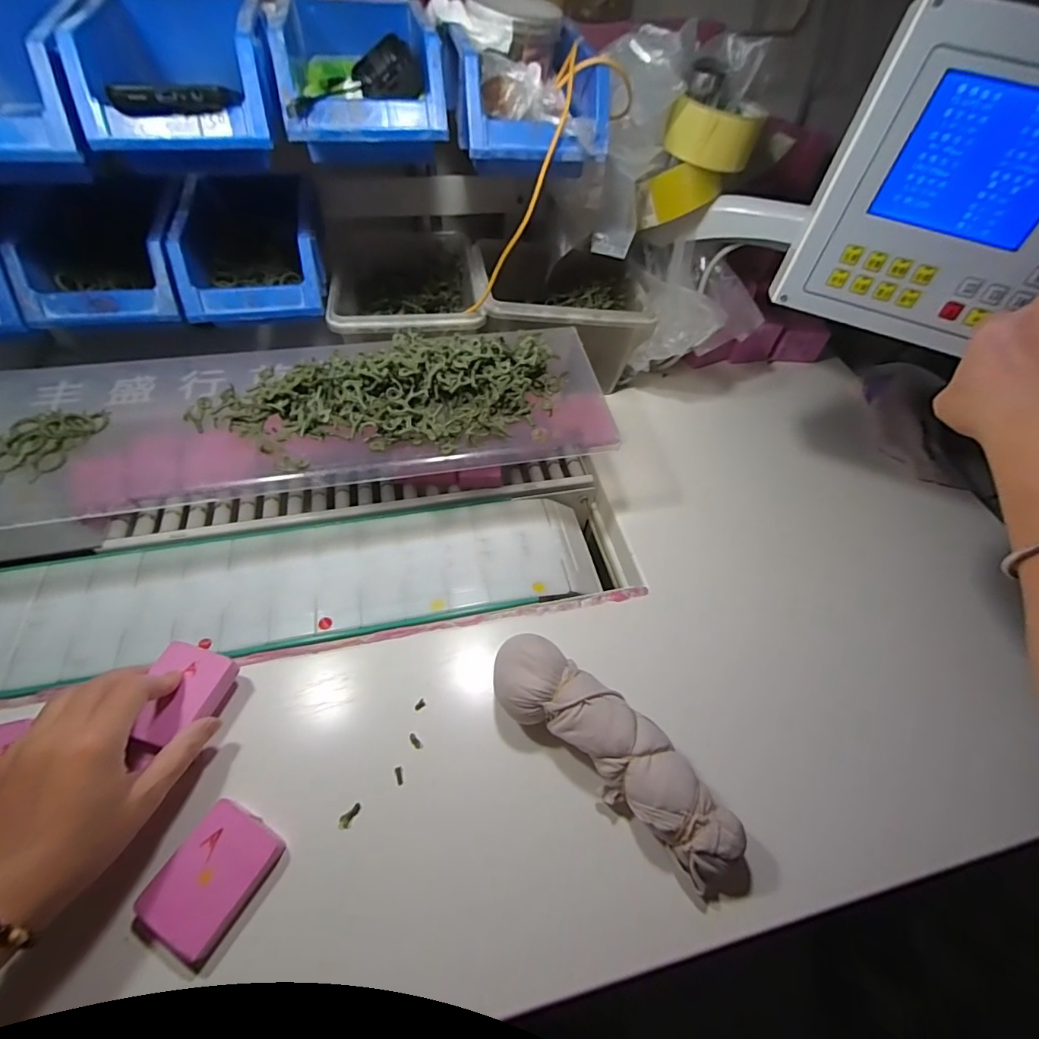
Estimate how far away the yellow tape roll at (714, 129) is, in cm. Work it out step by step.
Edge pixels: (666, 126), (754, 147)
Physical size ≈ 9.2 cm
Apparent size = √((754 - 666)² + (147 - 126)²) = 90 px
Focal length ≈ 490 px
Depth = focal length · physical size / apparent size = 490 · 9.2 / 90 = 50.1 cm
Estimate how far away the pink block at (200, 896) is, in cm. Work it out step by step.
Edge pixels: (255, 815), (160, 946)
Physical size ≈ 10.4 cm
Apparent size = √((255 - 160)² + (946 - 815)²) = 162 px
Depth = focal length · physical size / apparent size = 490 · 10.4 / 162 = 31.5 cm
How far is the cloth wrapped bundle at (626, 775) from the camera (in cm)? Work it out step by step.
Edge pixels: (500, 645), (749, 881)
Physical size ≈ 24.9 cm
Apparent size = √((749 - 500)² + (881 - 645)²) = 343 px
Depth = focal length · physical size / apparent size = 490 · 24.9 / 343 = 35.6 cm
